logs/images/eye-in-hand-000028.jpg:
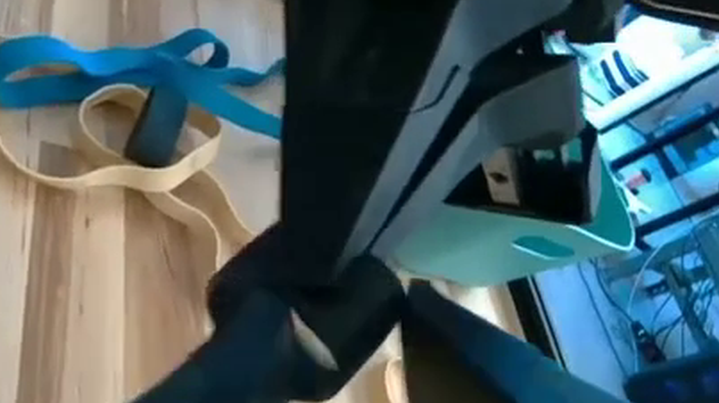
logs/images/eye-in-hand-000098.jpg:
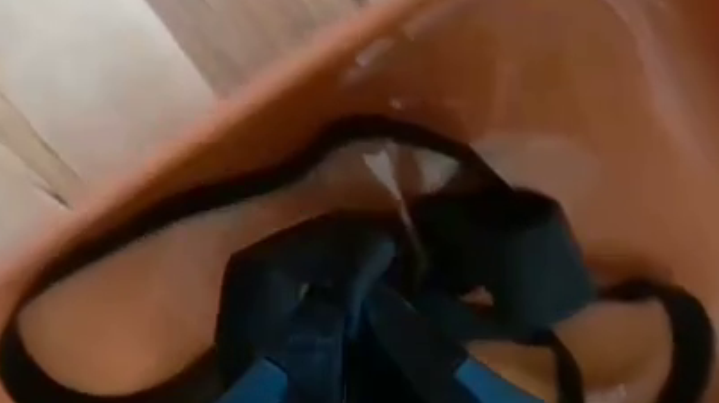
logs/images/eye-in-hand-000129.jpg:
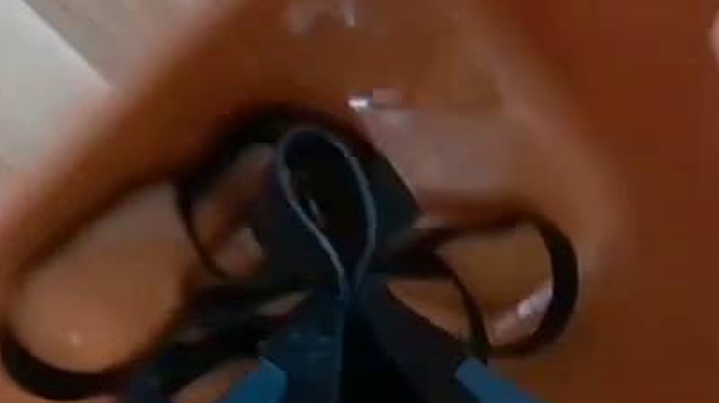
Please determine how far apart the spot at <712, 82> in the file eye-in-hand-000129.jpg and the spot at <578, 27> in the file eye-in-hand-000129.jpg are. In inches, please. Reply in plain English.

Close to 2.1 inches.

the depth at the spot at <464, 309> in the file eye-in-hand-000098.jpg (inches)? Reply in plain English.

About 5.9 inches.

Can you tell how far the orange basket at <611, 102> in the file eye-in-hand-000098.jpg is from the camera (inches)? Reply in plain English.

6.1 inches from the camera.

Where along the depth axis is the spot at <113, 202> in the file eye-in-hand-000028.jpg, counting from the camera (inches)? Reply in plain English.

Looks like 11.0 inches.

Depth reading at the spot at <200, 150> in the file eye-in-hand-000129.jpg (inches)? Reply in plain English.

Depth: 7.3 inches.

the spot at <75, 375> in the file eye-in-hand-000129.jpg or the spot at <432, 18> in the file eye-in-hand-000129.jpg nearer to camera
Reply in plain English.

That would be the spot at <432, 18> in the file eye-in-hand-000129.jpg.

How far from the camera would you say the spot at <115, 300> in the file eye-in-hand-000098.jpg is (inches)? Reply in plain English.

It's 6.4 inches away.

